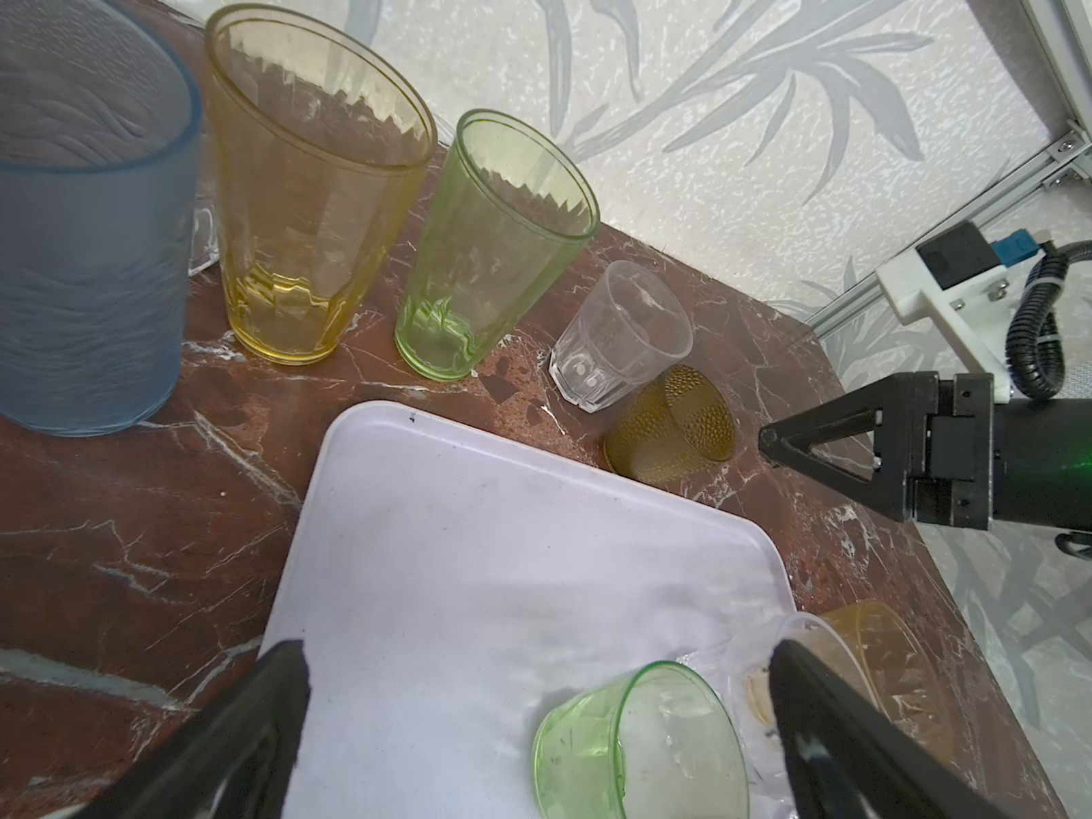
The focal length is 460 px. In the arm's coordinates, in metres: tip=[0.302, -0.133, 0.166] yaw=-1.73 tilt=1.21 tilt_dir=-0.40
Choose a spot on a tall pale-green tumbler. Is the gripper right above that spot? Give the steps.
Tall pale-green tumbler: pixel (487, 220)
Where the gripper would land: (355, 733)
Error right in the picture ≈ -0.014 m (as if seen from straight overhead; perspective puts the point's pixel right of the landing spot)
Error up in the picture ≈ 0.175 m
Picture right, in the arm's axes = (cos(yaw), sin(yaw)) = (cos(-1.73), sin(-1.73)) = (-0.159, -0.987)
Picture up, in the arm's axes = (-sin(yaw), cos(yaw)) = (0.987, -0.159)
Move = error right × picture right + error up × picture up = -0.014 × (-0.159, -0.987) + 0.175 × (0.987, -0.159) = (0.175, -0.014) m
Target = tip + move = (0.302, -0.133) + (0.175, -0.014) = (0.477, -0.147) m
Distance to move = √(0.175² + (-0.014)²) = 0.176 m
Lined up (within 0.02 m)? 0.176 ≥ 0.02, so no
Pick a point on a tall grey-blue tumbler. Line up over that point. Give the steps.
Tall grey-blue tumbler: pixel (46, 112)
Where the gripper would land: (355, 733)
Error right in the picture ≈ -0.165 m
Error up in the picture ≈ 0.153 m
Picture right, in the arm's axes = (cos(yaw), sin(yaw)) = (cos(-1.73), sin(-1.73)) = (-0.159, -0.987)
Picture up, in the arm's axes = (-sin(yaw), cos(yaw)) = (0.987, -0.159)
Move = error right × picture right + error up × picture up = -0.165 × (-0.159, -0.987) + 0.153 × (0.987, -0.159) = (0.177, 0.139) m
Target = tip + move = (0.302, -0.133) + (0.177, 0.139) = (0.479, 0.006) m
Distance to move = √(0.177² + 0.139²) = 0.225 m
Lined up to begin with (within 0.02 m)? 0.225 ≥ 0.02, so no
